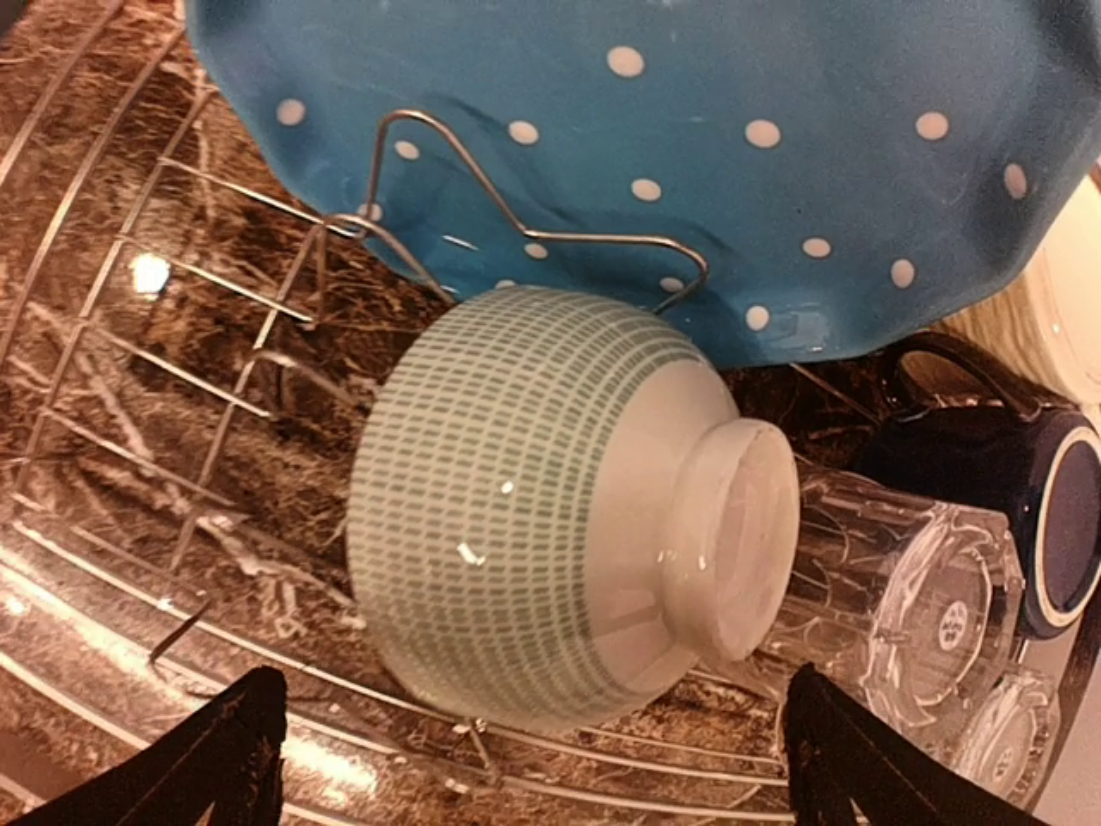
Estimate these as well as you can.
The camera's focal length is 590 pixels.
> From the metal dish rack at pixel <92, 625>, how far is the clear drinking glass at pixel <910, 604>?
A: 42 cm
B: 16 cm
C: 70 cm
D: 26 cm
D
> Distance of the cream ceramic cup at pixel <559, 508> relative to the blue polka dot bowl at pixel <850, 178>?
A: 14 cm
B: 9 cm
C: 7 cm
B
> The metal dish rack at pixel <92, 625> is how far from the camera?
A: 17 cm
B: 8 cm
A
